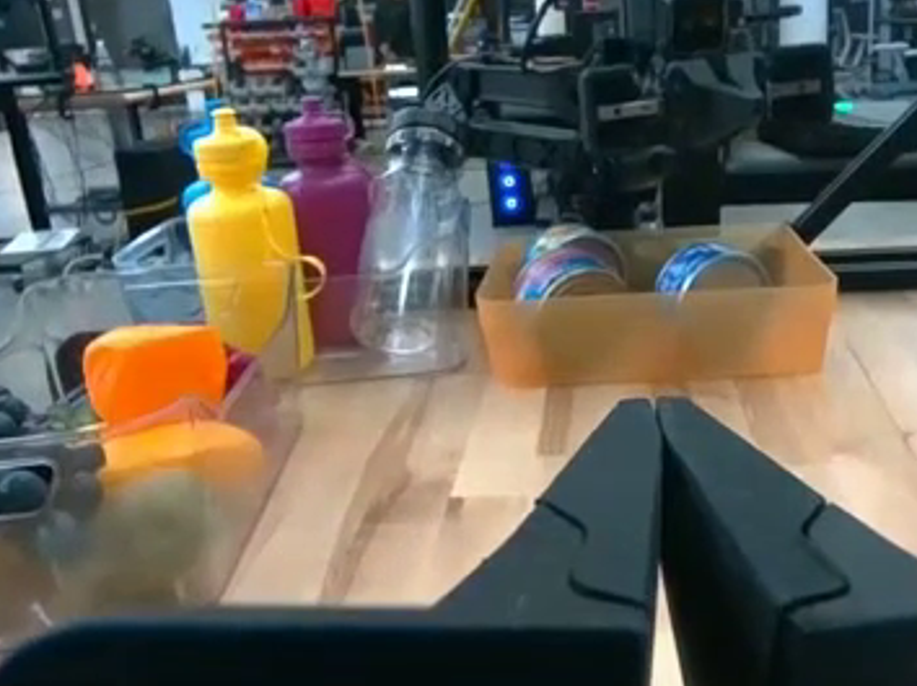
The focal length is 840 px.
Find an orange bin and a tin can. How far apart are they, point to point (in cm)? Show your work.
Orange bin: at (638, 337), depth ≈ 58.3 cm
Tin can: at (708, 265), depth ≈ 59.4 cm
Difference across the image ≈ 7.1 cm
Depth difference = 59.4 - 58.3 = 1.1 cm
Distance = sqrt(difference across the image^2 + depth difference^2) = sqrt(7.1^2 + 1.1^2) = 7.2 cm
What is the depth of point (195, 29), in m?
5.05
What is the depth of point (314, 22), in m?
4.78
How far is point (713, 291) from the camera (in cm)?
57.8
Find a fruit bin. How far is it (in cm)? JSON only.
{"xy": [110, 542], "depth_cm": 35.9}
